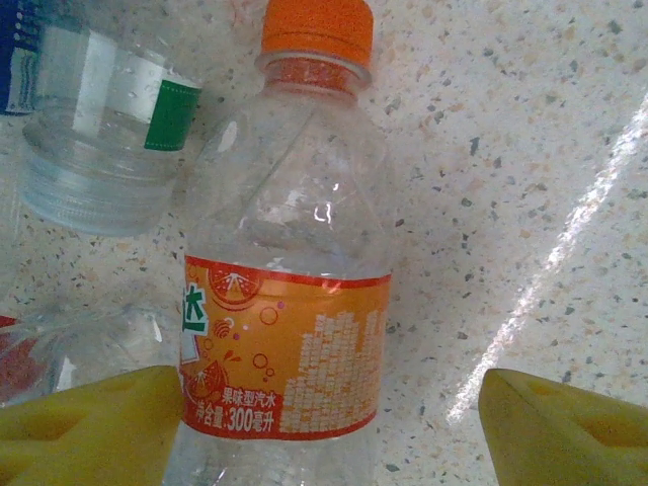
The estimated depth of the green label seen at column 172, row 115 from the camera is 11 centimetres.
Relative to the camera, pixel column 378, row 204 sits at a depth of 11 centimetres.
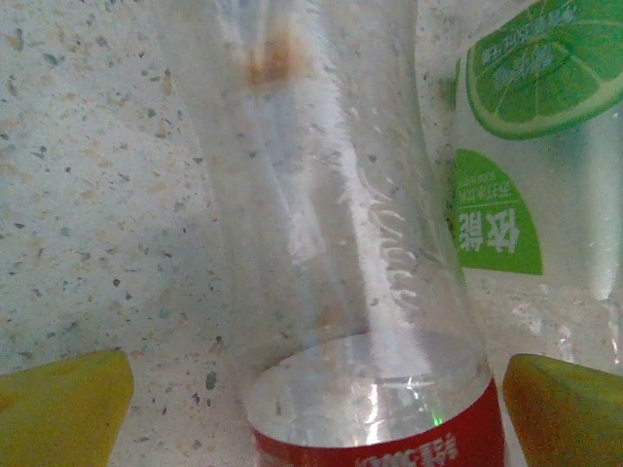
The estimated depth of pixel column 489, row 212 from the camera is 11 centimetres.
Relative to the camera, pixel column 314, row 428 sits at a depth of 8 centimetres.
